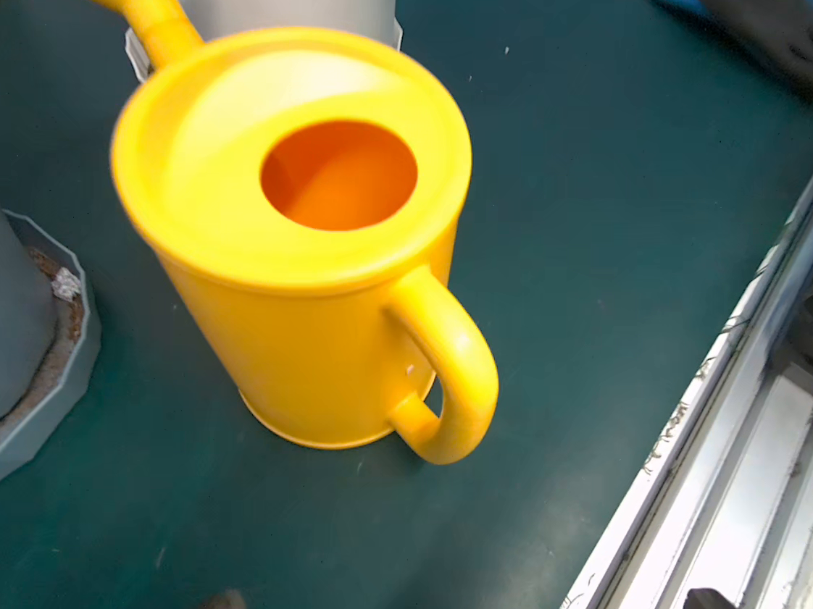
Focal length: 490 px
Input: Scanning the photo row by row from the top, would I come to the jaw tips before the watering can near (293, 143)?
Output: No.
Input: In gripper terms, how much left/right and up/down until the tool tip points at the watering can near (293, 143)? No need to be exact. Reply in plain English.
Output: 5 centimeters to the left and 7 centimeters up in the gripper's own frame.
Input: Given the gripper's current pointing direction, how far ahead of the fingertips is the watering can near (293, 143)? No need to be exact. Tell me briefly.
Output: It's 8 centimeters.
